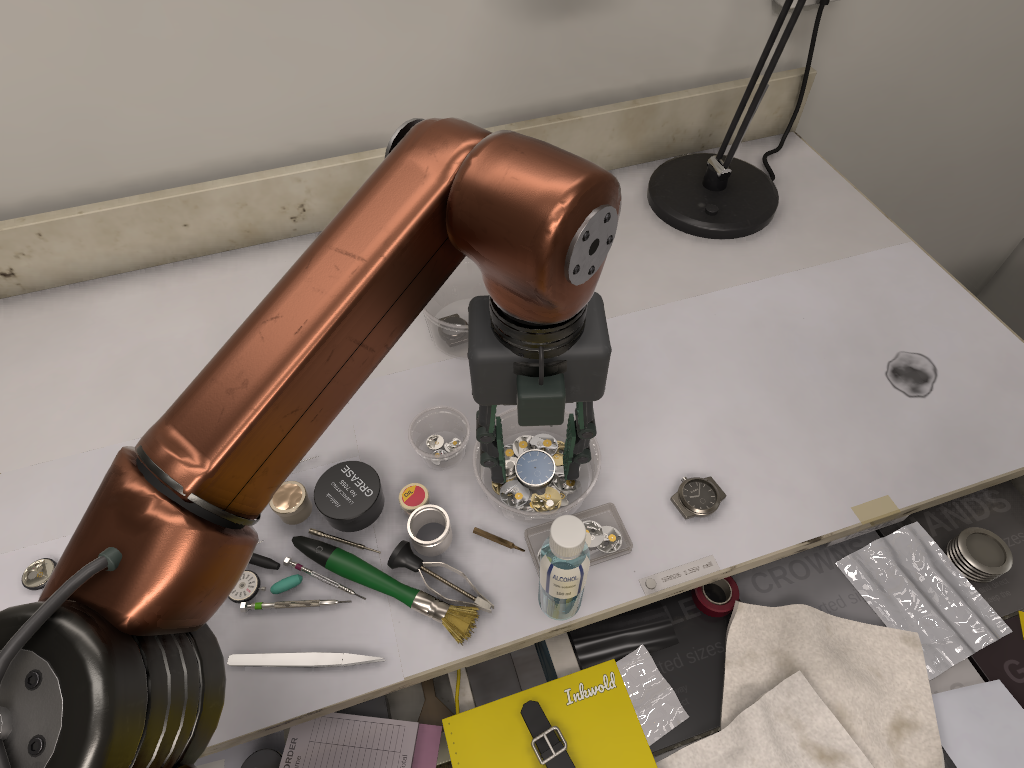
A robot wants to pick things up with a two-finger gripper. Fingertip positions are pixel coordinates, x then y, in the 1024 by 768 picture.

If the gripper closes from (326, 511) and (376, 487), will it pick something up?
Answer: No

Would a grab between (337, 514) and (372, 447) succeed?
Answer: No

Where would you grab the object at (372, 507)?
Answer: [[315, 516], [387, 482]]

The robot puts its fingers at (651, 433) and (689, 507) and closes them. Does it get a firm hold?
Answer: No

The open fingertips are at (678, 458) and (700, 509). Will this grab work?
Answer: No

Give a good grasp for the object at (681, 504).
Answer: [[688, 468], [708, 529]]

